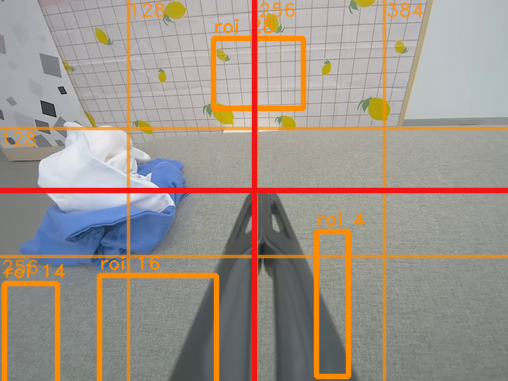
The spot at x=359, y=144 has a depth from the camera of 17.1 in.
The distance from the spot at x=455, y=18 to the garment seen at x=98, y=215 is 50.5 in.
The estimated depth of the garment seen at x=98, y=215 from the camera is 9.8 in.
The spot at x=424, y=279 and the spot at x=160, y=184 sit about 11.4 in from each other.
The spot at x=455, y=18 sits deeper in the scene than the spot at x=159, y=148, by 15.9 in.
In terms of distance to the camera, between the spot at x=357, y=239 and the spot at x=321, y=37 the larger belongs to the spot at x=321, y=37.
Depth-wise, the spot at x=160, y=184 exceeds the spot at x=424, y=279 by 2.7 in.
